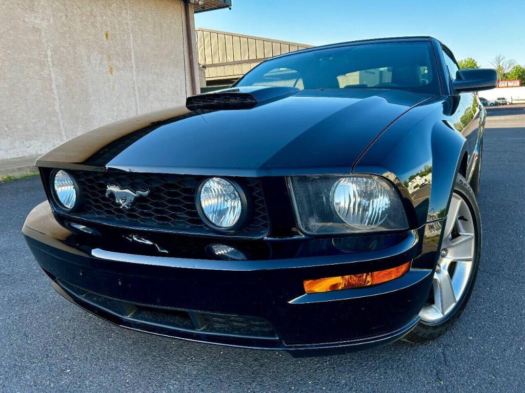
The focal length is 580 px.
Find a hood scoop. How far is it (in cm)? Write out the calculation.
Position in the image: (237, 97)
Edges: (186, 104), (299, 90)
Span in pixels = √((299 − 186)² + (104 − 90)²) = 114 px
Physical span ≈ 55.8 cm
Distance = focal length × physical span / span in pixels = 580 × 55.8 / 114 = 283.9 cm
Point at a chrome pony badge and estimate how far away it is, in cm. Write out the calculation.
Position in the image: (124, 195)
Edges: (105, 193), (148, 193)
Span in pixels = 148 − 105 = 43 px
Physical span ≈ 17.0 cm
Distance = focal length × physical span / span in pixels = 580 × 17.0 / 43 = 229.3 cm
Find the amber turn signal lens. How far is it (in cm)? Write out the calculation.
Position in the image: (355, 280)
Edges: (305, 288), (409, 269)
Span in pixels = √((409 − 305)² + (288 − 269)²) = 106 px
Physical span ≈ 36.7 cm
Distance = focal length × physical span / span in pixels = 580 × 36.7 / 106 = 200.8 cm
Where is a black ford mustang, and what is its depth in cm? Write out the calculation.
Position in the image: (280, 202)
Edges: (34, 254), (479, 166)
Span in pixels = √((479 − 34)² + (254 − 166)²) = 454 px
Physical span ≈ 171.2 cm
Distance = focal length × physical span / span in pixels = 580 × 171.2 / 454 = 218.7 cm
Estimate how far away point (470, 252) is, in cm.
267.2
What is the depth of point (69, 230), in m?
2.456
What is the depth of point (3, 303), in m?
3.090
